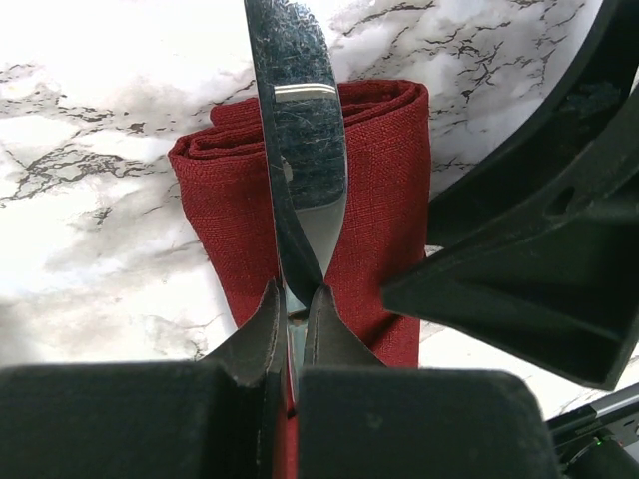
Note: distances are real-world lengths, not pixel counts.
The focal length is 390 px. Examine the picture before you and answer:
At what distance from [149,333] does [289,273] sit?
0.089m

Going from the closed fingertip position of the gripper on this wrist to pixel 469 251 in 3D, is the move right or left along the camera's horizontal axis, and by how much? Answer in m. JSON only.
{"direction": "right", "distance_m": 0.054}

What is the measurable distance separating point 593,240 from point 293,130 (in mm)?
89

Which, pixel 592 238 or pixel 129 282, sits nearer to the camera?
pixel 592 238

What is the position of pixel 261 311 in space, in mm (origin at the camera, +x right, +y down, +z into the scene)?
(-17, 18, 107)

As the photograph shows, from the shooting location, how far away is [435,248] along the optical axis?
0.202 meters

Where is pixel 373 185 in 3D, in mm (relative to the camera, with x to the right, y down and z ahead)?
(18, -21, 137)

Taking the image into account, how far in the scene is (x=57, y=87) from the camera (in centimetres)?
12.1

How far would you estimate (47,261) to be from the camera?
14.6cm

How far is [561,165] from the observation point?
0.147m

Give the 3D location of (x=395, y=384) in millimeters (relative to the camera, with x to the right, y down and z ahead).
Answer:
(6, 11, 32)

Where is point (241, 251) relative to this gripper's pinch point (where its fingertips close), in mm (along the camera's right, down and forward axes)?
(-23, -16, -8)

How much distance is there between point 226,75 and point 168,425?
12.9cm

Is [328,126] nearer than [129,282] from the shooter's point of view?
Yes

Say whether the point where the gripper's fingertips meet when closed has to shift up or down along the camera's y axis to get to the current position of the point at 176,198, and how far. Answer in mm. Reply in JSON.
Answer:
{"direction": "up", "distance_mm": 37}

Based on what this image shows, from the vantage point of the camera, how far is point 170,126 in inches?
5.41

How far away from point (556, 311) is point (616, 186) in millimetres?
48

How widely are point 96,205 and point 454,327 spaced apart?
0.464 feet

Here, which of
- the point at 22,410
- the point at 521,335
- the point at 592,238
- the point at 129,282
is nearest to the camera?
the point at 22,410

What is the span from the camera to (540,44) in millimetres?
170

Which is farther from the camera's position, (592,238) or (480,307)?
(480,307)

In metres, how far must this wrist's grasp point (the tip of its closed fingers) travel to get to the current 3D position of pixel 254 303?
0.022

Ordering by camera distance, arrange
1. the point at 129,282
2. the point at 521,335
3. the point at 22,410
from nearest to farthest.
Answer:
1. the point at 22,410
2. the point at 521,335
3. the point at 129,282

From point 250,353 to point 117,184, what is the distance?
0.313 feet

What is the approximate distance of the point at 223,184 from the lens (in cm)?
12.2

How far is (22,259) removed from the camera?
0.143m

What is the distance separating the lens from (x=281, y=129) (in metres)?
0.106
